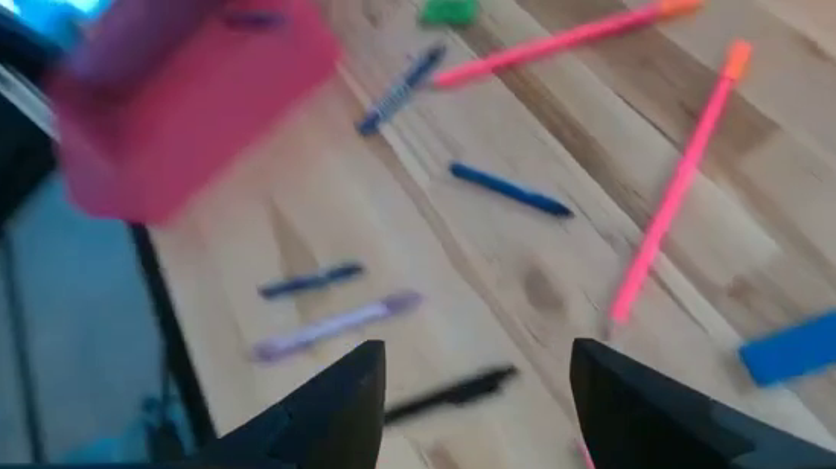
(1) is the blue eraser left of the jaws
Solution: no
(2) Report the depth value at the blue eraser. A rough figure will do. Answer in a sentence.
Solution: It's about 225 millimetres away.
